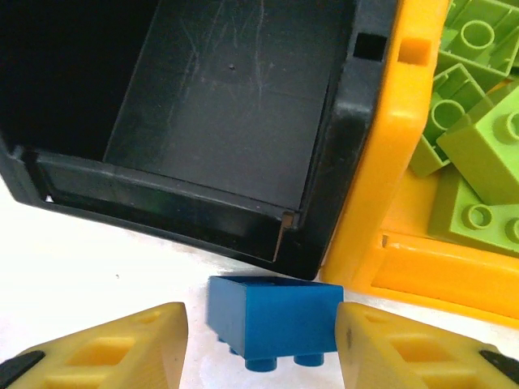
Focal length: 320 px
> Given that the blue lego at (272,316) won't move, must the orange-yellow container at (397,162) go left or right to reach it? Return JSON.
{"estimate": "left"}
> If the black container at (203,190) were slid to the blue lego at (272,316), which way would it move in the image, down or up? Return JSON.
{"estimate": "down"}
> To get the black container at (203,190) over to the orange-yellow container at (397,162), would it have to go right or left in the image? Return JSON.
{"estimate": "right"}
